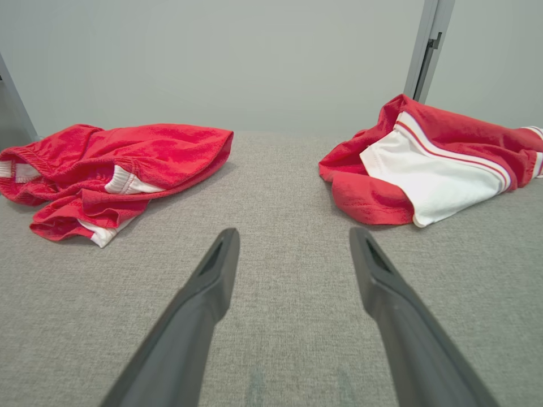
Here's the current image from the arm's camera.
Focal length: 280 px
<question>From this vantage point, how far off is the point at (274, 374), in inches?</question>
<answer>6.0 in</answer>
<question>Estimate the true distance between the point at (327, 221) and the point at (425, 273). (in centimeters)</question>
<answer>9.1 cm</answer>
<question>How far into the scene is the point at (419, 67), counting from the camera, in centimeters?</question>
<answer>64.7 cm</answer>
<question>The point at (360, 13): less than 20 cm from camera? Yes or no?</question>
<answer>No</answer>
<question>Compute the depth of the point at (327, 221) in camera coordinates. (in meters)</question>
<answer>0.246 m</answer>
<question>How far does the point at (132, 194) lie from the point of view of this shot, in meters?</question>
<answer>0.248 m</answer>
